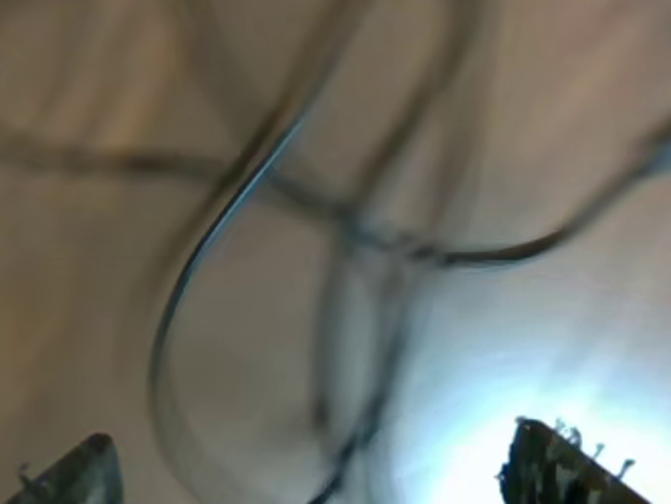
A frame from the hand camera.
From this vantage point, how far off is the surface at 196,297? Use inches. 11.9 in
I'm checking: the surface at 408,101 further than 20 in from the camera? no
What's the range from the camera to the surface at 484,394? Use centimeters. 32.0 cm
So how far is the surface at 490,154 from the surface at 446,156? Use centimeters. 2.1 cm
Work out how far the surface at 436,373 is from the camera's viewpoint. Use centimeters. 31.7 cm
